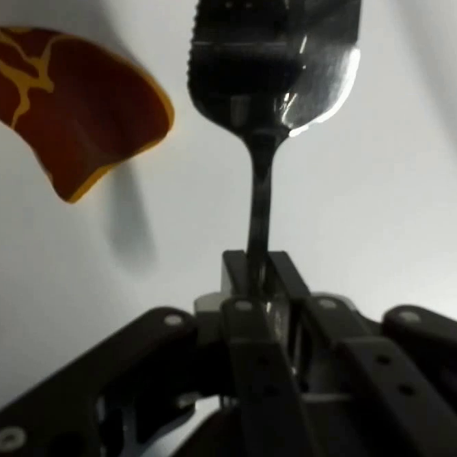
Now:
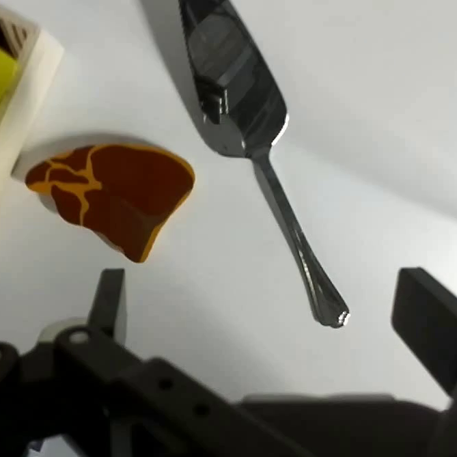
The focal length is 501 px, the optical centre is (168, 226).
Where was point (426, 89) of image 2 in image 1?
out of view
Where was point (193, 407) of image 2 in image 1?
on the gripper
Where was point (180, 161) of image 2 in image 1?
[162, 99]
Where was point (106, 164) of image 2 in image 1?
[67, 64]
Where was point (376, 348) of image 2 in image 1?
hidden
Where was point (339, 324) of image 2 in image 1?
hidden
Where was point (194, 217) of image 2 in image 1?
[154, 174]
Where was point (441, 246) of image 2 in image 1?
hidden
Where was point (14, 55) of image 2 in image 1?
out of view
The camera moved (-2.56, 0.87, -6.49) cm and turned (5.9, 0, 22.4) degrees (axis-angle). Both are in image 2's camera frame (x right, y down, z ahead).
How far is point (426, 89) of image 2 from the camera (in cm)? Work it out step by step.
Match in image 1: out of view, so can't triangulate
Estimated depth ≈ 28.7 cm
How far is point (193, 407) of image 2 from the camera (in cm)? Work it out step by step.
Match in image 1: it moves with the camera, so can't triangulate
Estimated depth ≈ 8.6 cm
